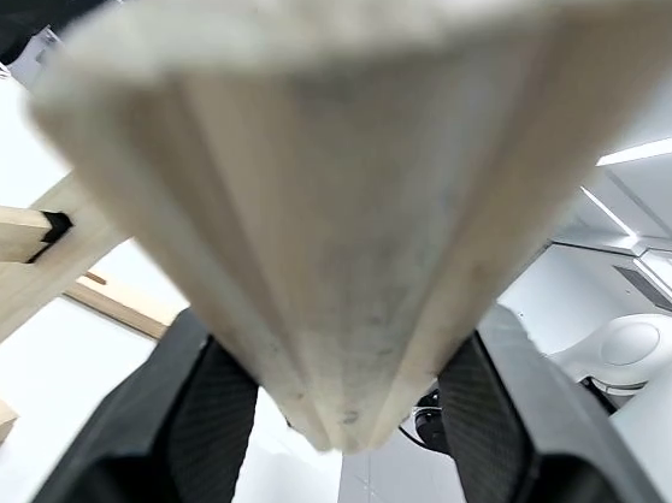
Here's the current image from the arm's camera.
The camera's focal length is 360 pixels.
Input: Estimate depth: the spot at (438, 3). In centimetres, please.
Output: about 3.4 centimetres
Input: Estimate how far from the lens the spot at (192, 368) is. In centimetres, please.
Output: about 6.0 centimetres
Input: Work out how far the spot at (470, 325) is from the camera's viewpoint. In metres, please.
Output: about 0.063 metres
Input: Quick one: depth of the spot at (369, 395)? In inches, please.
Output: about 3.1 inches
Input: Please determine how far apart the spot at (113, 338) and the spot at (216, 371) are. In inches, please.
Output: about 13.0 inches
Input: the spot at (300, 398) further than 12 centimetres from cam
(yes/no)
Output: no
